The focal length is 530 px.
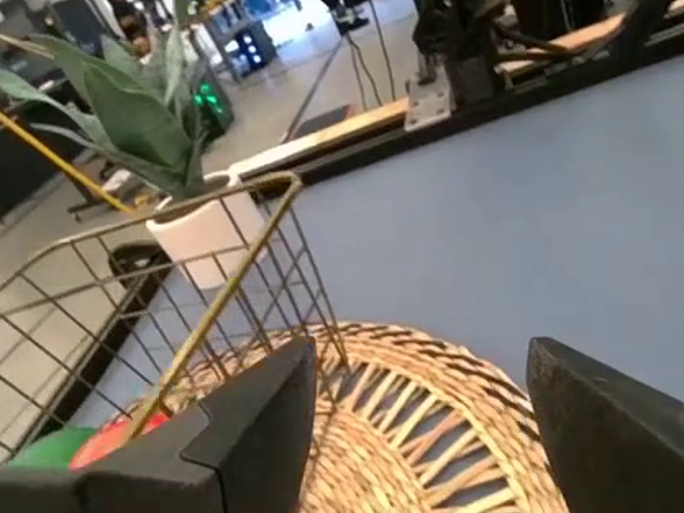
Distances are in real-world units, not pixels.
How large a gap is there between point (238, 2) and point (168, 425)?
17.242 feet

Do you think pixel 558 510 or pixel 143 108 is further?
pixel 143 108

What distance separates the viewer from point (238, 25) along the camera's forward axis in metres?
4.802

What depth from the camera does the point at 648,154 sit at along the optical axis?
36.8cm

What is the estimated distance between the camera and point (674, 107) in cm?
40.4

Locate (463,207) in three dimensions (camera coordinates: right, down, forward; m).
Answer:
(0.097, -0.039, 0.421)

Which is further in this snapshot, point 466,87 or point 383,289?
point 466,87

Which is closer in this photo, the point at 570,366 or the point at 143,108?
the point at 570,366

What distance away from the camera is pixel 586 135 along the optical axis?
0.429m

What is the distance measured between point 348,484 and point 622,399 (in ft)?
0.680

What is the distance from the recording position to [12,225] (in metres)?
4.959

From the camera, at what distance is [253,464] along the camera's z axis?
0.069 m

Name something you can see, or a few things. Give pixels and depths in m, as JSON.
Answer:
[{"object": "wicker basket", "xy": [417, 451], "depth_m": 0.251}]

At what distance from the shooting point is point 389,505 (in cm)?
23.6

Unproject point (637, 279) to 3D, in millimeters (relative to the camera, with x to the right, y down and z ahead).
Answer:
(163, 13, 283)

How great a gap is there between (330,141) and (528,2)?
0.492 m

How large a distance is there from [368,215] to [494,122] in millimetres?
166

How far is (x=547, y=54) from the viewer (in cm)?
53.8
